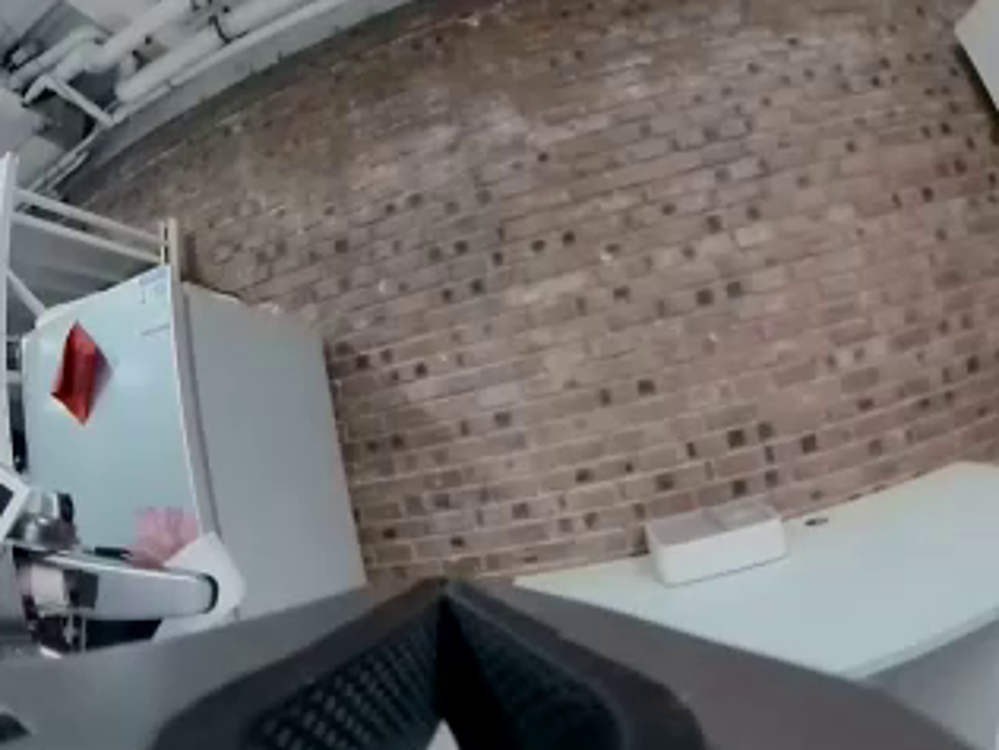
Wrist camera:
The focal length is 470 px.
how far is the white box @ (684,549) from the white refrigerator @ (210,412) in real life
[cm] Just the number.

93.4

